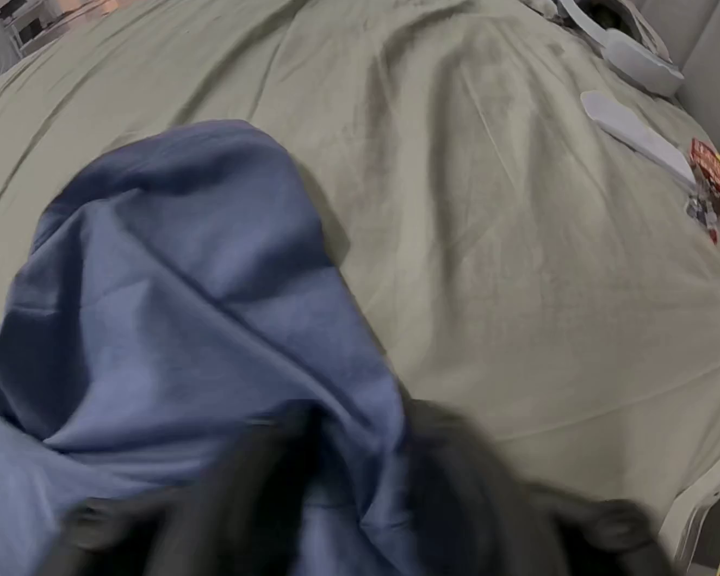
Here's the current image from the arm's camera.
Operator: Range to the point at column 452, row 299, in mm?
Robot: About 123 mm
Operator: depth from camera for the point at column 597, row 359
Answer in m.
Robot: About 0.115 m
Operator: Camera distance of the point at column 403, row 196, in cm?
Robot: About 14.1 cm
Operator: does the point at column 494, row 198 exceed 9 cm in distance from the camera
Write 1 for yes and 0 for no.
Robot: 1
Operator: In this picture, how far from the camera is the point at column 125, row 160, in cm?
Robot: About 13.0 cm
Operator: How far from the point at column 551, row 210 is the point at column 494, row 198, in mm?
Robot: About 36 mm
